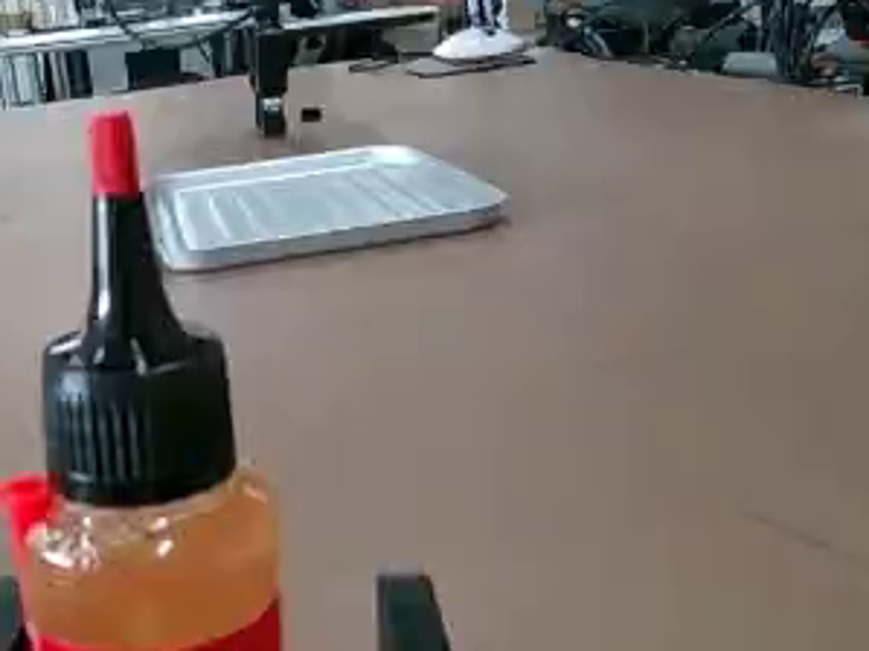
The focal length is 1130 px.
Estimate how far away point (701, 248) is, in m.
0.524
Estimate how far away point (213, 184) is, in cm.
82.8
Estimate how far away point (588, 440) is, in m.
0.336
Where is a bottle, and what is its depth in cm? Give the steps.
Position in the image: (146, 533)
Edge pixels: (20, 536), (270, 503)
Size in pixels = sqrt((270 - 20)**2 + (536 - 503)**2) = 252 px
True size ~ 2.9 cm
Distance from the camera = focal length * true size / size in pixels = 1130 * 2.9 / 252 = 13.0 cm
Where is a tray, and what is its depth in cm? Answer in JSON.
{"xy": [353, 199], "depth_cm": 70.9}
